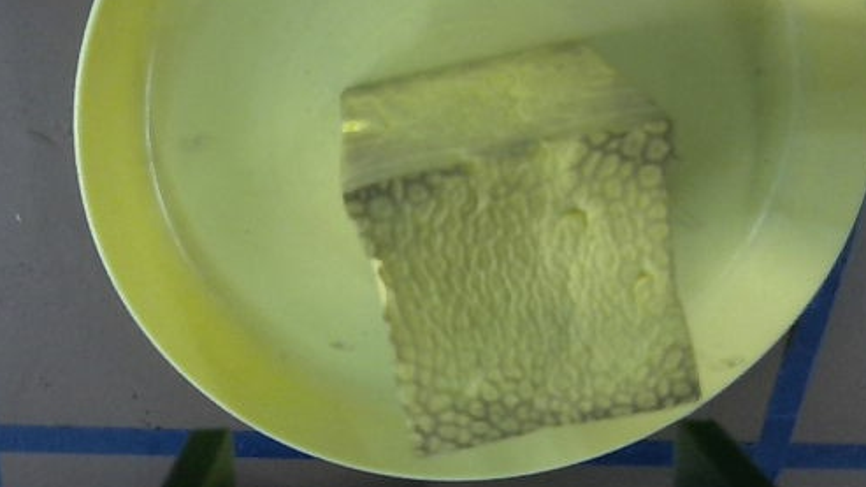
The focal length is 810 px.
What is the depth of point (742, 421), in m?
0.244
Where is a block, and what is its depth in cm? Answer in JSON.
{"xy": [524, 273], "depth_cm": 15.3}
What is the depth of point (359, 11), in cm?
18.9
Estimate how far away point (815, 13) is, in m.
0.186
